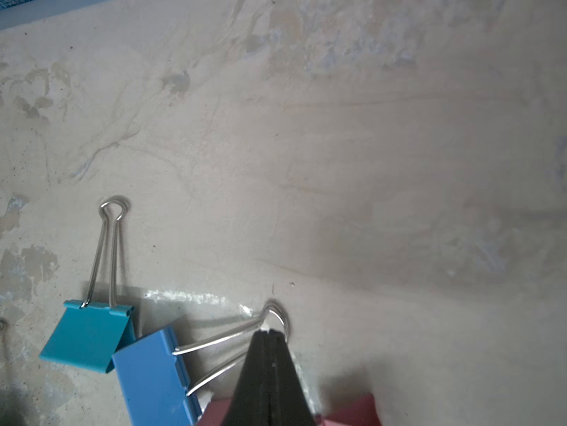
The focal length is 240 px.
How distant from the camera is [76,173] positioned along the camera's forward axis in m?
0.169

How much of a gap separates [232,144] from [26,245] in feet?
0.600

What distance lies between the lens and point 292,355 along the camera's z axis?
0.452 feet

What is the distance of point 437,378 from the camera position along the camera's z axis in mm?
126

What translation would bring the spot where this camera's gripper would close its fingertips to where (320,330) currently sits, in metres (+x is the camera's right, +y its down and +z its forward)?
(0.026, 0.012, 0.041)

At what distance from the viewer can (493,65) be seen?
5.16 inches

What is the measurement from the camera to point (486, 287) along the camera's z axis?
125 millimetres

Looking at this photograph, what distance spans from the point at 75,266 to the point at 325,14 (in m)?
0.233

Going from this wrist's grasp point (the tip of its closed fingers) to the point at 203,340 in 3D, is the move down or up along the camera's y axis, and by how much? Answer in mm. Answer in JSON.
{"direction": "down", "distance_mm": 22}

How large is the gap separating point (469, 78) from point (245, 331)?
0.180m

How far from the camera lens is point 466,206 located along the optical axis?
12.9 cm

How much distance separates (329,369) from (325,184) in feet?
0.315

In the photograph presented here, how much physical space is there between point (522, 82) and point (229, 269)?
0.596ft

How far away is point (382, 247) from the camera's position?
13.4cm

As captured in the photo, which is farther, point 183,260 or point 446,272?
point 183,260

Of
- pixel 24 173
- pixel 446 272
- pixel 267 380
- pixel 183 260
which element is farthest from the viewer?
pixel 24 173

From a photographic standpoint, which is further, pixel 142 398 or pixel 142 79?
pixel 142 79

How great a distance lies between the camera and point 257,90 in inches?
5.91

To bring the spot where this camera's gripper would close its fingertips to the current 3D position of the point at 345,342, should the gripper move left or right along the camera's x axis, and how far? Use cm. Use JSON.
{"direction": "right", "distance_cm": 4.0}

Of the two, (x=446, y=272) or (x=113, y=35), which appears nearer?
(x=446, y=272)

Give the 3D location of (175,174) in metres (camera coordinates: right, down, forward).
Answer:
(-0.073, -0.024, 0.156)

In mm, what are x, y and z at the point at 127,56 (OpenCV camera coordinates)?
(-115, -107, 167)

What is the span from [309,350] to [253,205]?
0.084 meters

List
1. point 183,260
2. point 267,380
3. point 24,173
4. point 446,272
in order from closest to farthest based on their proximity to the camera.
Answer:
point 267,380
point 446,272
point 183,260
point 24,173

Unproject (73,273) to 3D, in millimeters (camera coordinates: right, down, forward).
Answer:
(-155, 42, 165)

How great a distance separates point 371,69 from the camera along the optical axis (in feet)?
0.460

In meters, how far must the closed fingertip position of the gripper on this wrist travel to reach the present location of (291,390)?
0.032
